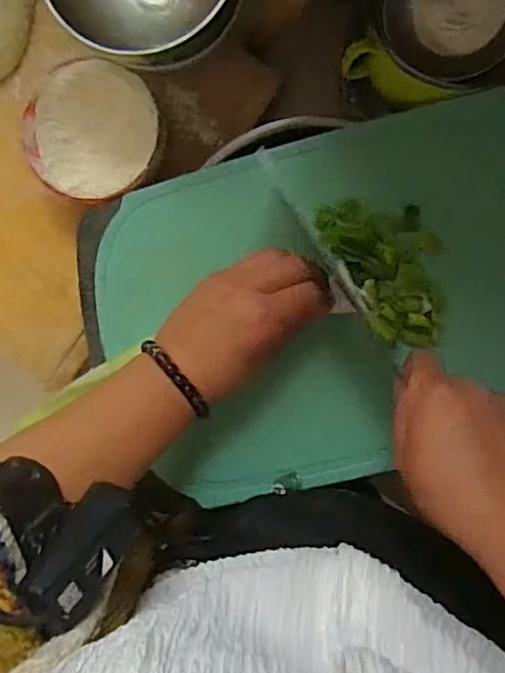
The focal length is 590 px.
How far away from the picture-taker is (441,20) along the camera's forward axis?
46.9 centimetres

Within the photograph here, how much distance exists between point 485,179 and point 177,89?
0.28 metres

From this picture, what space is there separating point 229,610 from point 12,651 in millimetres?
105

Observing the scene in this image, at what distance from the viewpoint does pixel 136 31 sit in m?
0.44

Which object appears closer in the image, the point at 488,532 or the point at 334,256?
the point at 488,532

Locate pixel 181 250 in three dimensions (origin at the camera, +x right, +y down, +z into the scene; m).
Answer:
(-0.059, -0.072, 0.485)

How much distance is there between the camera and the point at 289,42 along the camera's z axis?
1.763ft

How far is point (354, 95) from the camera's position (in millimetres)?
492

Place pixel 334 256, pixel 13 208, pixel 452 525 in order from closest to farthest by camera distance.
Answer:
1. pixel 452 525
2. pixel 334 256
3. pixel 13 208

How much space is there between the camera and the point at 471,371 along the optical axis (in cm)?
48.5

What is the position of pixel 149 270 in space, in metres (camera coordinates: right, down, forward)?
(-0.085, -0.056, 0.485)

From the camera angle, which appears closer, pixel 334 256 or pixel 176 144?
pixel 334 256

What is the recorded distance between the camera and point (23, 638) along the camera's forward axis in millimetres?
292

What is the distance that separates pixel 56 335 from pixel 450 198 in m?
0.38

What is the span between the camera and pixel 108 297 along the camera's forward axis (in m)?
0.49

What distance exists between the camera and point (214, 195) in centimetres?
47.8

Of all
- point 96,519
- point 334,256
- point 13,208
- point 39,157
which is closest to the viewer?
point 96,519

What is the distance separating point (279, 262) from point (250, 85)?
0.21 m

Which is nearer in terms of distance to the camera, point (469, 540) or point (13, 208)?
point (469, 540)

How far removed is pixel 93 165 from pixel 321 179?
0.664ft

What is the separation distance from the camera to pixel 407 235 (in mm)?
461

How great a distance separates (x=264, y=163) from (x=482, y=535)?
31.2 cm

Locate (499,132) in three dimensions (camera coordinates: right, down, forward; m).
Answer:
(0.195, -0.162, 0.457)
